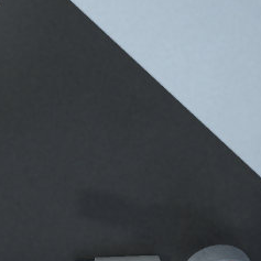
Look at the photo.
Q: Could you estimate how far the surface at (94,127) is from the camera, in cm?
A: 22.6 centimetres
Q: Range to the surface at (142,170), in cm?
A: 23.9 centimetres
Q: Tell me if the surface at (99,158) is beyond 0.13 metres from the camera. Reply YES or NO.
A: YES
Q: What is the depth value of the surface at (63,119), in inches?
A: 8.7 inches
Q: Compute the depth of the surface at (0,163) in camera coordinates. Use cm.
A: 22.6 centimetres
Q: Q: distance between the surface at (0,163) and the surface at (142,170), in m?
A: 0.083 metres
